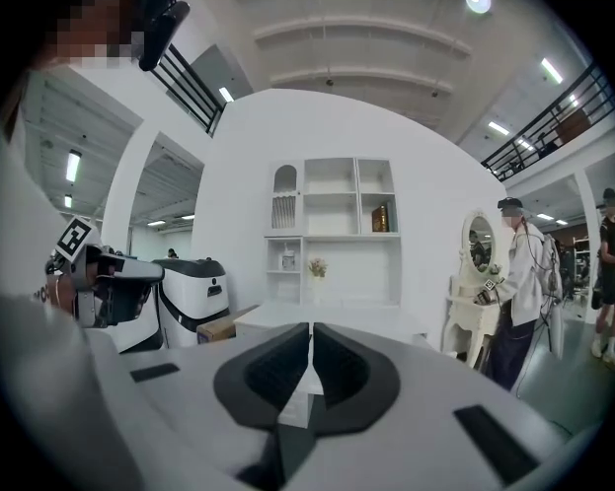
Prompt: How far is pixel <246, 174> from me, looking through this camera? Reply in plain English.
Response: Roughly 1.5 m from the viewpoint.

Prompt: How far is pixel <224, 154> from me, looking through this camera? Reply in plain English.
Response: Roughly 1.6 m from the viewpoint.

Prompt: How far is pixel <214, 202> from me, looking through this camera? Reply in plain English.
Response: Roughly 1.5 m from the viewpoint.

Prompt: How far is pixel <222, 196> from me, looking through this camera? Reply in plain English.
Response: Roughly 1.5 m from the viewpoint.

